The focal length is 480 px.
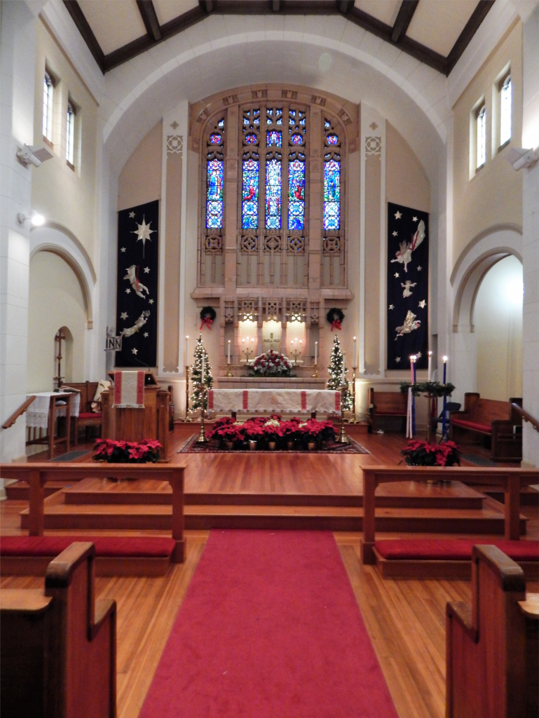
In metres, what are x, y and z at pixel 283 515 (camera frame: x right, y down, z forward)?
(0.14, 1.54, 4.72)

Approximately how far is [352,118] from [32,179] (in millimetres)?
8146

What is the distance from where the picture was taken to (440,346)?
33.0 ft

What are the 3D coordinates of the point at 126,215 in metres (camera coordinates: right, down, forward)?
(-3.43, -3.44, 11.53)

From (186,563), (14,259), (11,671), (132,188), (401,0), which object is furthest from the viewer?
(132,188)

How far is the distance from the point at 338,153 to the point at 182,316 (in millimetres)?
5717

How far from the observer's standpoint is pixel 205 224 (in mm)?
12164

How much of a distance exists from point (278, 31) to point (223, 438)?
8.95 metres

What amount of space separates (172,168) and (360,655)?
11.4 m

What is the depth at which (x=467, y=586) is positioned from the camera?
3551 millimetres

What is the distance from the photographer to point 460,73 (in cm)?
912

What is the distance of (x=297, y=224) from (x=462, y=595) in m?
10.3

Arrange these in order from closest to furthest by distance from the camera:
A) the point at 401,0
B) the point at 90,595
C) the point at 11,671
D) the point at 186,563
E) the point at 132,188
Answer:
the point at 11,671 < the point at 90,595 < the point at 186,563 < the point at 401,0 < the point at 132,188

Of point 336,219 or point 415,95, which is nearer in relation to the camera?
point 415,95

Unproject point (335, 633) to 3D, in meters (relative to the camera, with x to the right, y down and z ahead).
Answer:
(0.39, 1.62, 2.84)

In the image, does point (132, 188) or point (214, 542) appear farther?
point (132, 188)

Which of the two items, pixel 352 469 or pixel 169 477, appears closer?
pixel 169 477

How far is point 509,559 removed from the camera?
166 cm

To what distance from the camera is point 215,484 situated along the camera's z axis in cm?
546

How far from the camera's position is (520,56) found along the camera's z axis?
7004 millimetres

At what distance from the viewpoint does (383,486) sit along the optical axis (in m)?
5.39

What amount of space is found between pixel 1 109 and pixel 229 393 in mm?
5258

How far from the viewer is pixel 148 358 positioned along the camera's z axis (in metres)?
11.4
